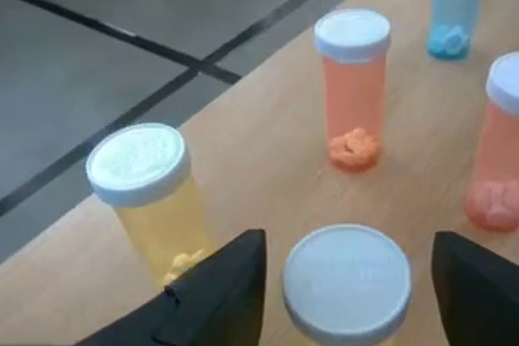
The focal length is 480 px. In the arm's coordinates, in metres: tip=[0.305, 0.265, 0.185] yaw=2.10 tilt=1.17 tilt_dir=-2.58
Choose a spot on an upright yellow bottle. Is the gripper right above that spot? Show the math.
Upright yellow bottle: pixel (346, 323)
Spot straight below the gripper: (359, 254)
Error right in the picture ~ -0.004 m
Error up in the picture ~ -0.021 m
Picture right, in the arm's axes = (cos(yaw), sin(yaw)) = (cos(2.10), sin(2.10)) = (-0.505, 0.863)
Picture up, in the arm's axes = (-sin(yaw), cos(yaw)) = (-0.863, -0.505)
Move = error right * picture right + error up * picture up = -0.004 * (-0.505, 0.863) + (-0.021) * (-0.863, -0.505) = (0.020, 0.007) m
Target = tip + move = (0.305, 0.265) + (0.020, 0.007) = (0.325, 0.272) m
Distance to move = sqrt(0.020**2 + 0.007**2) = 0.021 m
Lined up (within 0.02 m)? 0.021 >= 0.02, so no
